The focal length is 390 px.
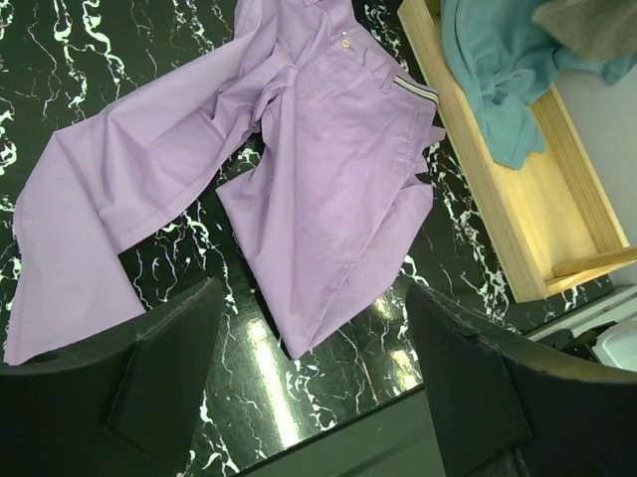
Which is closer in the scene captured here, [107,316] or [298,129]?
[107,316]

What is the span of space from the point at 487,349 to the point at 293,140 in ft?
1.51

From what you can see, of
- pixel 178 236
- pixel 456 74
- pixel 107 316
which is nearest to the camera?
pixel 107 316

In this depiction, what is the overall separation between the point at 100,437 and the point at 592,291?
81.2cm

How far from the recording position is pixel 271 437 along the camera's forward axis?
0.47 metres

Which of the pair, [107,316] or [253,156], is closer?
[107,316]

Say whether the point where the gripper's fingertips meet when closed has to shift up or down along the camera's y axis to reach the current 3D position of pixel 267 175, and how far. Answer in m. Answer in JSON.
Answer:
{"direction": "up", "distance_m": 0.109}

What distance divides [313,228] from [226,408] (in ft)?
0.83

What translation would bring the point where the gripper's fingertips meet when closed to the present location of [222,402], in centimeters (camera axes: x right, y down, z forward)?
(-11.4, 17.2, 30.9)

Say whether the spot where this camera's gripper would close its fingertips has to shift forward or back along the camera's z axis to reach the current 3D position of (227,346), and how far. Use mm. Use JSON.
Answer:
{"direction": "forward", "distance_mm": 327}

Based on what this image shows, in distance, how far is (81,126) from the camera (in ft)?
1.57

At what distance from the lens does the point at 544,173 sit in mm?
716

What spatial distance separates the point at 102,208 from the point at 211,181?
137mm

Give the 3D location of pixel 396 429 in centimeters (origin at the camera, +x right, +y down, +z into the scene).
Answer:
(10.1, 24.9, 51.0)

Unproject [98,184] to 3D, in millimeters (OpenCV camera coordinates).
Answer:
(-268, -70, 464)

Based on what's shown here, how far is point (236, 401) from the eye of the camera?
1.520ft

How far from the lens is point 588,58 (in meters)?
0.63

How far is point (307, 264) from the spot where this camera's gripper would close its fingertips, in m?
0.38

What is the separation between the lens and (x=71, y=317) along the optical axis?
0.43m

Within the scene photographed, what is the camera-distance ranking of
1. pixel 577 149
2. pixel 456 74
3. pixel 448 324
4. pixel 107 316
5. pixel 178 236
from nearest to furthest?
pixel 448 324 → pixel 107 316 → pixel 178 236 → pixel 456 74 → pixel 577 149

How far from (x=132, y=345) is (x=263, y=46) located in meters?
0.53

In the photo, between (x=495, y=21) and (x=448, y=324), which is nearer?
(x=448, y=324)

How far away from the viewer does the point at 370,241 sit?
21.84 inches

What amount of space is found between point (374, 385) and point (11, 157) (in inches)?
21.02

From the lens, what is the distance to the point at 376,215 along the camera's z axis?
0.56 m

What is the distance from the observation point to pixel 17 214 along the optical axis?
1.412ft

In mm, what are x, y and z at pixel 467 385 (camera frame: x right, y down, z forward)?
(35, 34, 93)
